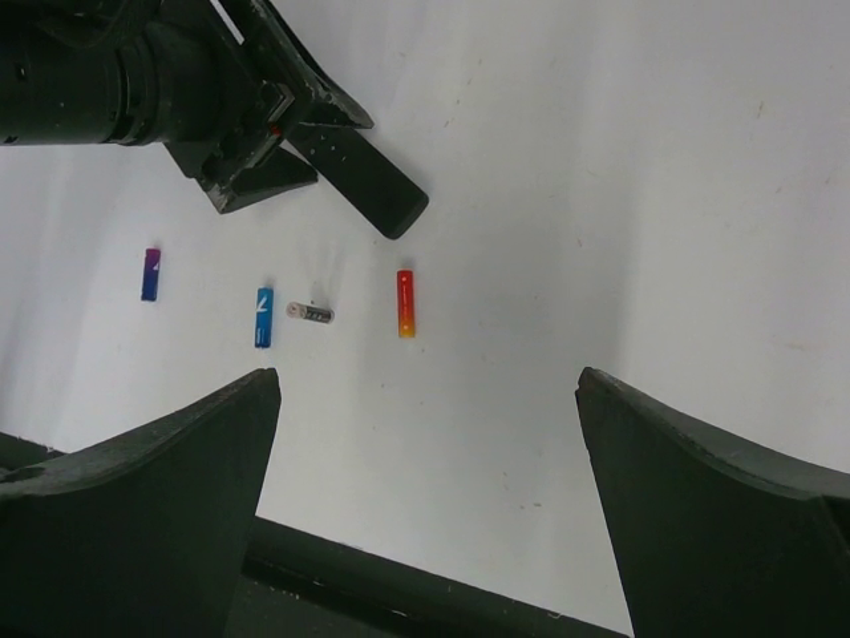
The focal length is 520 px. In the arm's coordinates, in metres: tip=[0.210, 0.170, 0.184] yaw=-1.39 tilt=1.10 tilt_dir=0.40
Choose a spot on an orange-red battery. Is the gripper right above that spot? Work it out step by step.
Orange-red battery: at (405, 275)
Going straight down, the gripper lands at: (542, 394)
Offset right in the image ≈ -0.082 m
Offset up in the image ≈ 0.076 m
Image right, in the arm's axes = (cos(yaw), sin(yaw)) = (cos(-1.39), sin(-1.39)) = (0.180, -0.984)
Image up, in the arm's axes = (-sin(yaw), cos(yaw)) = (0.984, 0.180)
Move = offset right × image right + offset up × image up = -0.082 × (0.180, -0.984) + 0.076 × (0.984, 0.180) = (0.060, 0.094) m
New position = tip + move = (0.210, 0.170) + (0.060, 0.094) = (0.270, 0.264) m
Distance to move = √(0.060² + 0.094²) = 0.112 m
Lined up (within 0.02 m)? 0.112 ≥ 0.02, so no
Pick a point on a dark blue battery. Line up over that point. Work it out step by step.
Dark blue battery: at (263, 295)
Going straight down, the gripper lands at: (542, 394)
Offset right in the image ≈ -0.193 m
Offset up in the image ≈ 0.072 m
Image right, in the arm's axes = (cos(yaw), sin(yaw)) = (cos(-1.39), sin(-1.39)) = (0.180, -0.984)
Image up, in the arm's axes = (-sin(yaw), cos(yaw)) = (0.984, 0.180)
Move = offset right × image right + offset up × image up = -0.193 × (0.180, -0.984) + 0.072 × (0.984, 0.180) = (0.036, 0.203) m
New position = tip + move = (0.210, 0.170) + (0.036, 0.203) = (0.246, 0.373) m
Distance to move = √(0.036² + 0.203²) = 0.206 m
Lined up to begin with (within 0.02 m)? 0.206 ≥ 0.02, so no
